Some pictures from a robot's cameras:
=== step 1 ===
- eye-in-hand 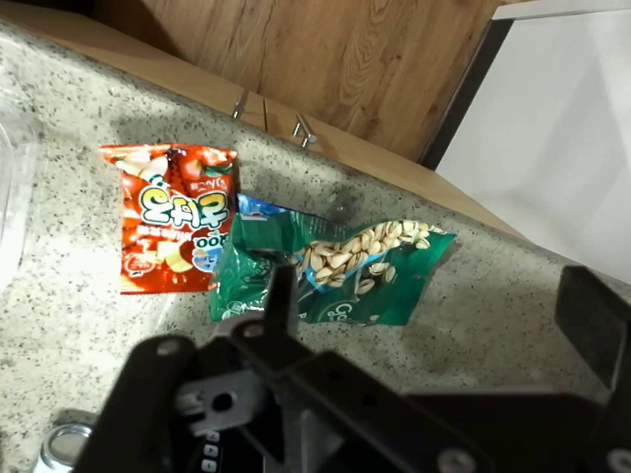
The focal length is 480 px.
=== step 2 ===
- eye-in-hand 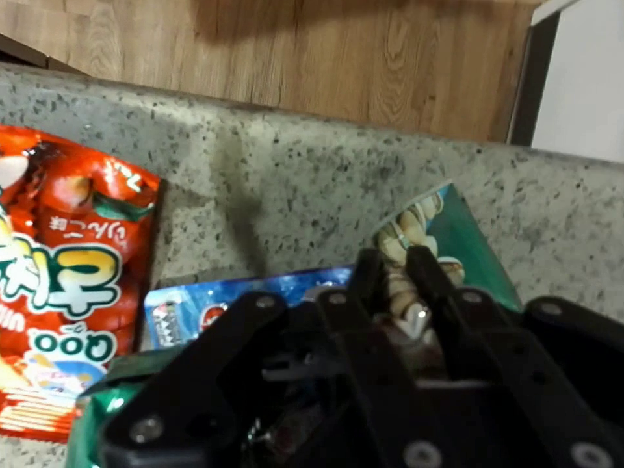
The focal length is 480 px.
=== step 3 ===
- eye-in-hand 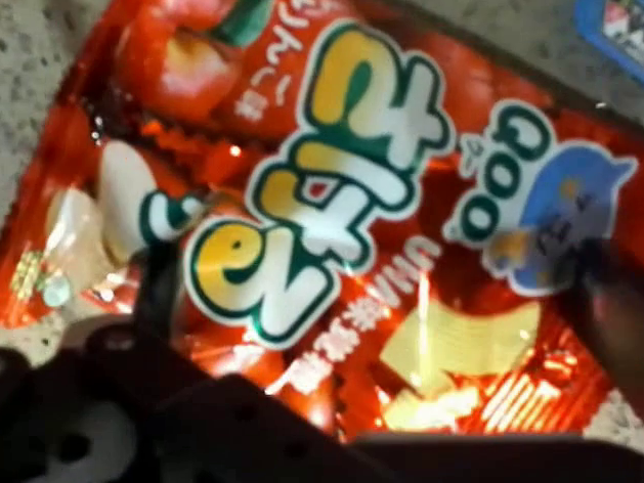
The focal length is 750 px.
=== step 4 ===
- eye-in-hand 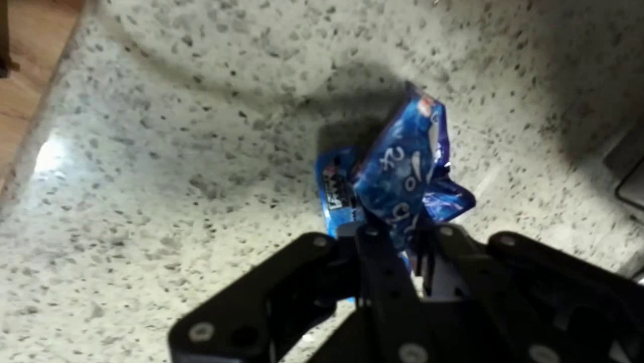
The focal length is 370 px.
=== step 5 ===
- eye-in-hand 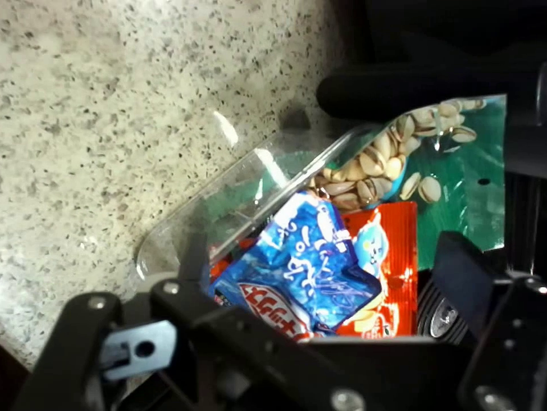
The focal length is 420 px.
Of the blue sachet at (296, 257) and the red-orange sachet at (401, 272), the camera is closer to the blue sachet.
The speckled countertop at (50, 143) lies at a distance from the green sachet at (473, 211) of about 10.1 inches.
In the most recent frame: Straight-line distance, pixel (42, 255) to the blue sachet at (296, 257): 5.7 inches.
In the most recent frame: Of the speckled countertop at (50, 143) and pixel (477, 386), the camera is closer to pixel (477, 386).
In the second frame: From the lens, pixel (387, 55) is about 40.1 inches away.
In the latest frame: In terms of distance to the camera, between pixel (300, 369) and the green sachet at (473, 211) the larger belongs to the green sachet at (473, 211).
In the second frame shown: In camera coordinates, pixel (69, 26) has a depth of 39.1 inches.
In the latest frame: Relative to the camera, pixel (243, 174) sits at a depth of 11.6 inches.
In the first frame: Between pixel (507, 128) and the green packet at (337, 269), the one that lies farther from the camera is pixel (507, 128).
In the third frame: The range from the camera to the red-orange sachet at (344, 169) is 6.1 inches.
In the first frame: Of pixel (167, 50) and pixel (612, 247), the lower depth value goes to pixel (612, 247).
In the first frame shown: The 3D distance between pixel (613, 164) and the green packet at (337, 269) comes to 19.3 inches.
